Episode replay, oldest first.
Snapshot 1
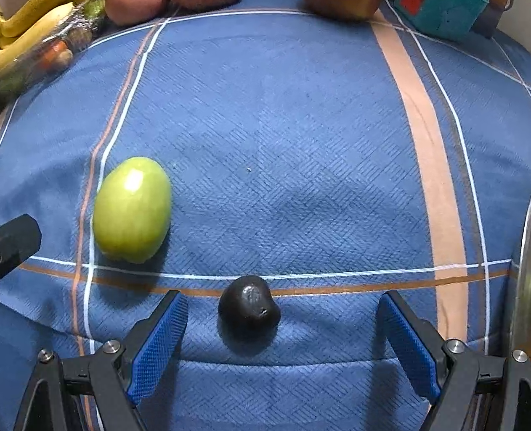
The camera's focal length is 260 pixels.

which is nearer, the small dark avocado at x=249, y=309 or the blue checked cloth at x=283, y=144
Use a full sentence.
Of the two, the small dark avocado at x=249, y=309 and the blue checked cloth at x=283, y=144, the one nearest the camera is the small dark avocado.
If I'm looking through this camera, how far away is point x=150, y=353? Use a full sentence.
The z-distance from the camera to point x=150, y=353 is 7.4 cm.
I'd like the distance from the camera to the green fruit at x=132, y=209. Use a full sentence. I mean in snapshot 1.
The z-distance from the camera to the green fruit at x=132, y=209 is 9.8 cm.
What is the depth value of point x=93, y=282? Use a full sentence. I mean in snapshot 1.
The camera is separated from point x=93, y=282 by 11.9 cm.
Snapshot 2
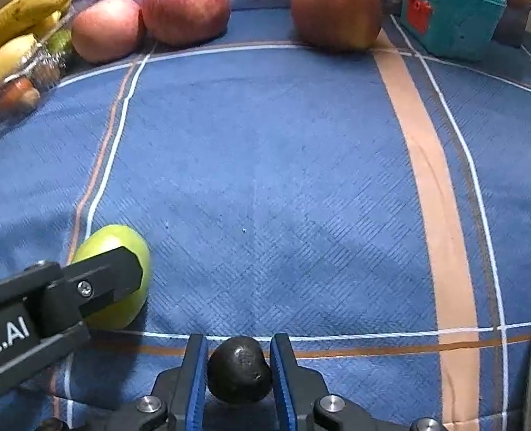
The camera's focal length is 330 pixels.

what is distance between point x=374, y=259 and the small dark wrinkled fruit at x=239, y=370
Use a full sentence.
The distance of point x=374, y=259 from the small dark wrinkled fruit at x=239, y=370 is about 8.5 cm.
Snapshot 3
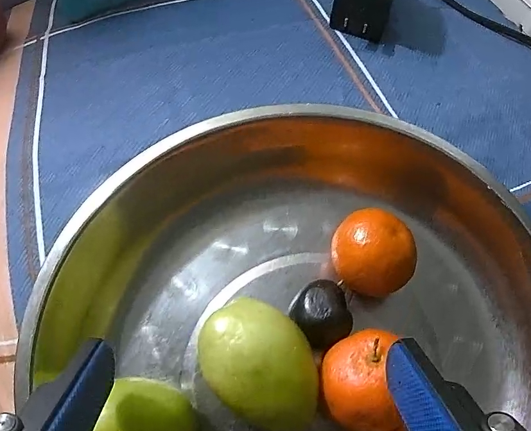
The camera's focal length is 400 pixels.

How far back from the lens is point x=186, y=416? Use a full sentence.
Point x=186, y=416 is at a depth of 12.4 cm.
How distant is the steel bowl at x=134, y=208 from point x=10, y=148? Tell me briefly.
Straight-line distance, point x=10, y=148 to the steel bowl at x=134, y=208: 10.9 cm.
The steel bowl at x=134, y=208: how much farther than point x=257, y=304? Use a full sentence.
In this image, the steel bowl at x=134, y=208 is behind point x=257, y=304 by roughly 2.1 cm.
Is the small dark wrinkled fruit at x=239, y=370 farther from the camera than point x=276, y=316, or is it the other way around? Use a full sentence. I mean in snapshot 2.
Of the small dark wrinkled fruit at x=239, y=370 and point x=276, y=316, the more remote from the camera is point x=276, y=316.
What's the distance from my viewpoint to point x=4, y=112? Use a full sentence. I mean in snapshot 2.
The camera sees point x=4, y=112 at a depth of 23.5 cm.
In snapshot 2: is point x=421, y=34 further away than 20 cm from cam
yes
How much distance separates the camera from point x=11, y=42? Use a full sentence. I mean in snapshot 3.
The camera depth at point x=11, y=42 is 24.8 cm.
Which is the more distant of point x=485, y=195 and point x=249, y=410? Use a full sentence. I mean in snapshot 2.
Of point x=485, y=195 and point x=249, y=410, the one sitting further away is point x=485, y=195.
